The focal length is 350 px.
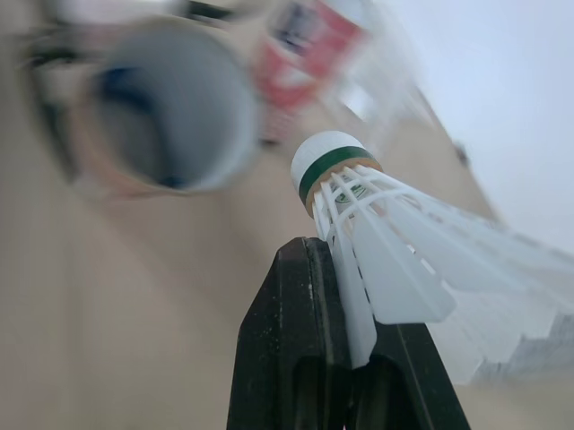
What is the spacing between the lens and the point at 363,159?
9.8 cm

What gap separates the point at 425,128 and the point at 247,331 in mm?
649

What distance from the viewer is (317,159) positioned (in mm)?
103

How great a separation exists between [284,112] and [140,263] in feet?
0.605

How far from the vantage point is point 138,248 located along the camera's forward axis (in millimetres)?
233

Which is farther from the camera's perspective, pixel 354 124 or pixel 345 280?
pixel 354 124

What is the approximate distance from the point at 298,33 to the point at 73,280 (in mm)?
234

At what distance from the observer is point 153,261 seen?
0.771 ft

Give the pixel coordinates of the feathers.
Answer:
(386, 252)

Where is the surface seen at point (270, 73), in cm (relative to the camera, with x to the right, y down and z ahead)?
(-1.5, -12.3, 30.1)

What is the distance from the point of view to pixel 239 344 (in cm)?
6.1

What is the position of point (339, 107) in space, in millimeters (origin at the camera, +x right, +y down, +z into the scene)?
(68, -142, 460)

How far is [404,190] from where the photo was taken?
0.081 meters

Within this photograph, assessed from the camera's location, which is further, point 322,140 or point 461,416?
point 322,140

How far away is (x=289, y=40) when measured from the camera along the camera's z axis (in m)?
0.277

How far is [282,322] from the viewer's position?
0.060 meters

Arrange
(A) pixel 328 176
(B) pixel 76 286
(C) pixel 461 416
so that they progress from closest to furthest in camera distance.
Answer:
(C) pixel 461 416
(A) pixel 328 176
(B) pixel 76 286

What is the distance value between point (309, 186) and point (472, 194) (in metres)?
0.585
